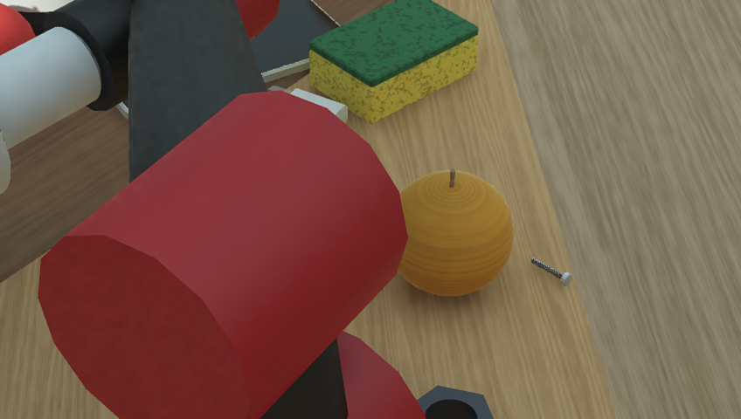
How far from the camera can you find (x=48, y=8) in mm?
967

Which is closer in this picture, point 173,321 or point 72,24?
point 173,321

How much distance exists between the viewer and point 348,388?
489 millimetres

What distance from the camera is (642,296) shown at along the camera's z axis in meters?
1.771

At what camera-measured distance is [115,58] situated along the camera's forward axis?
30.59 inches

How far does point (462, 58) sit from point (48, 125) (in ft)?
0.979

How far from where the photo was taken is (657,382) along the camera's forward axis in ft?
5.457

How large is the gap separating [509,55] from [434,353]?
4.620 ft

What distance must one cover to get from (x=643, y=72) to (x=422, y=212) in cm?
139.6

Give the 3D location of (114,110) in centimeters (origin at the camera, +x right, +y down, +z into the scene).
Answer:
(-15.6, -6.0, 95.5)

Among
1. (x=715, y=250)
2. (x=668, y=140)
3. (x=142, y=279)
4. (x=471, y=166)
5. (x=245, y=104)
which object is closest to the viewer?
(x=142, y=279)

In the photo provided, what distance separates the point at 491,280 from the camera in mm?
809

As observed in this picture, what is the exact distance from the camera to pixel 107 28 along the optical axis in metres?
0.777

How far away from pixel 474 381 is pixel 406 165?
180 mm

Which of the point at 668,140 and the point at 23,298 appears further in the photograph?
the point at 668,140

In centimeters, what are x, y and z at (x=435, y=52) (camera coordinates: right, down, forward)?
(4.0, -9.5, 95.2)

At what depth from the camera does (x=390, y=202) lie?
45.2 cm
